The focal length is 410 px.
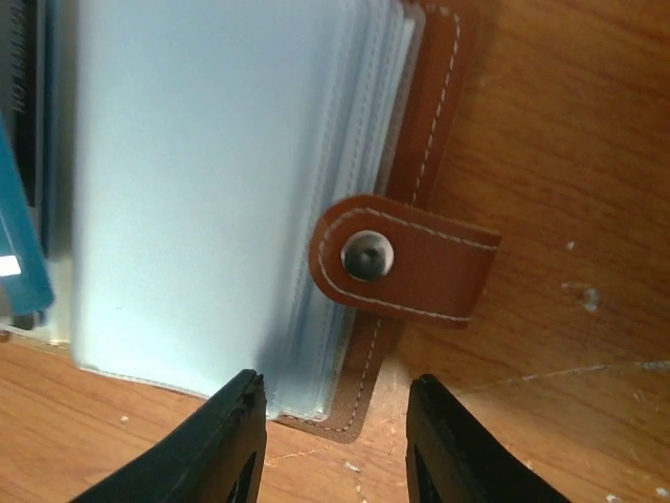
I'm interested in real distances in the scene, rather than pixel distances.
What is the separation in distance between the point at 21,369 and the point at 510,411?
141 mm

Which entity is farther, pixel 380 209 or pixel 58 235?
pixel 58 235

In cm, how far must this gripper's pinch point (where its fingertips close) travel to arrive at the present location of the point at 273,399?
1.9

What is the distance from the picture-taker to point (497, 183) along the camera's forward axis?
3.46 inches

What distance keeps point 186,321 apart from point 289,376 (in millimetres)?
29

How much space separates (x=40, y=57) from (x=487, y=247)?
0.102m

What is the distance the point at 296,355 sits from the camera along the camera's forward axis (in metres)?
0.098

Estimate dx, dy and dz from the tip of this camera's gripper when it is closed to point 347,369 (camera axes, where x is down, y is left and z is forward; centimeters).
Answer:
(-0.3, -0.2, 0.5)

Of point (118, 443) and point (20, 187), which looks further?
point (118, 443)

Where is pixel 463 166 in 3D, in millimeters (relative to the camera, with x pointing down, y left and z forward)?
(-18, -28, 88)

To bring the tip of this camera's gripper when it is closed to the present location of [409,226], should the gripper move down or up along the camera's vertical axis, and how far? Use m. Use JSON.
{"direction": "up", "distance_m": 0.037}

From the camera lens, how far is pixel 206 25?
0.265 ft

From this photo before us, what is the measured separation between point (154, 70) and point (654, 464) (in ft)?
0.478

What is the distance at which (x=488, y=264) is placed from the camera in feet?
0.262

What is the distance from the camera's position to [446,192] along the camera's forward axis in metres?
0.090

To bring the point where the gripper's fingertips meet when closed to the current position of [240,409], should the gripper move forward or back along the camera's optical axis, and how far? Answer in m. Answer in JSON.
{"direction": "back", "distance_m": 0.023}

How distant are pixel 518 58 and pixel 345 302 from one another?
2.35 inches

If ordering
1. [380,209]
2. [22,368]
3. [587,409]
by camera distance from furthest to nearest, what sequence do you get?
[22,368], [587,409], [380,209]

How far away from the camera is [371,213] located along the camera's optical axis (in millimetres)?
74

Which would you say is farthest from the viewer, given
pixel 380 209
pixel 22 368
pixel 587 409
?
pixel 22 368

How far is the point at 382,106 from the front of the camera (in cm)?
7.8

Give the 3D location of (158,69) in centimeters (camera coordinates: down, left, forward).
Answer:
(-3.8, 3.7, 8.5)

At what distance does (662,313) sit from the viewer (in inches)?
3.50

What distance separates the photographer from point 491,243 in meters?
0.079

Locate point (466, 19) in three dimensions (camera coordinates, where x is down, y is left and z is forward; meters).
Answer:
(-0.046, -0.026, 0.081)

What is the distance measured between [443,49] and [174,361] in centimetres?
9.7
